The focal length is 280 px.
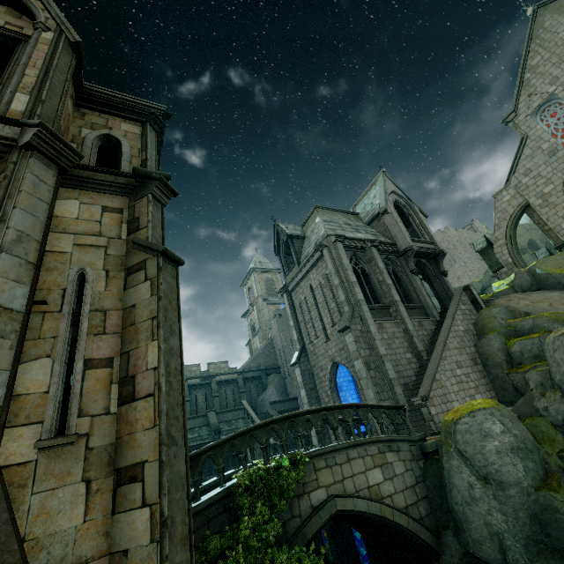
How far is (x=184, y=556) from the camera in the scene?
3.78 metres

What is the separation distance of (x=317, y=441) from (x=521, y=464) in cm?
1254

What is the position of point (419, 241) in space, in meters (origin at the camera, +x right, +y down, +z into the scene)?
(11.26, -3.27, 23.03)

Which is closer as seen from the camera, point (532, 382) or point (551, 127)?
point (532, 382)

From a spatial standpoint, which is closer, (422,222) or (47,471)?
(47,471)

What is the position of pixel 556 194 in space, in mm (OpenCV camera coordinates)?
(20427, -6525, 20984)

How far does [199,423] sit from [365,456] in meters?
18.9

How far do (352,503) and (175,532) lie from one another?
668cm

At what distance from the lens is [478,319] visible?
17031mm

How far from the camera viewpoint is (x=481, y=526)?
26.6ft

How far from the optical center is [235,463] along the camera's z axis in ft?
34.9

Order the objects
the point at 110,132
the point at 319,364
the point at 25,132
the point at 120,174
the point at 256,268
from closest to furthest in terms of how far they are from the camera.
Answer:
the point at 25,132 < the point at 120,174 < the point at 110,132 < the point at 319,364 < the point at 256,268

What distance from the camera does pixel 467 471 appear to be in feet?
28.6

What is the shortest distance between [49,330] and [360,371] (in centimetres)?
1400

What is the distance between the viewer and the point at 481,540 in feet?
26.3

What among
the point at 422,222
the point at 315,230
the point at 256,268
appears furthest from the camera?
the point at 256,268

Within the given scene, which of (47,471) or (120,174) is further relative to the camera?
(120,174)

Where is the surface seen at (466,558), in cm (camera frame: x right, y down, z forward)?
(543, 813, 830)

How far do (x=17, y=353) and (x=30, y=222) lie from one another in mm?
2342

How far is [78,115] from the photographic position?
9.70 m

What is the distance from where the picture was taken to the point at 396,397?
14.4 metres

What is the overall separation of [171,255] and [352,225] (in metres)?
20.7

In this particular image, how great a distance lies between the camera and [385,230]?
23906 mm
